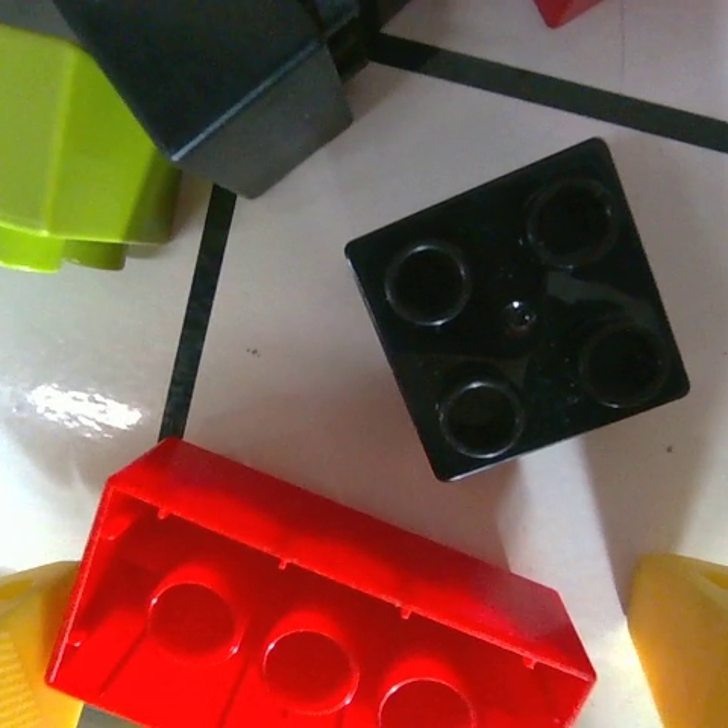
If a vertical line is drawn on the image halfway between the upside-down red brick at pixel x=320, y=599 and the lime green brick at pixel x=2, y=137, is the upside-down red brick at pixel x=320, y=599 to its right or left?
Right.
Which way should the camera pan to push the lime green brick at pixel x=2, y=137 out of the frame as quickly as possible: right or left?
Right.
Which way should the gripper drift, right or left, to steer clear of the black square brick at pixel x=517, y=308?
Left.
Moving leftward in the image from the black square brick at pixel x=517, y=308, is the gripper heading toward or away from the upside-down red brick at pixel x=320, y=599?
Toward.
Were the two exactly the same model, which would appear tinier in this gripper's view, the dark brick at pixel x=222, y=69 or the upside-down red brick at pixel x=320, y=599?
The upside-down red brick.
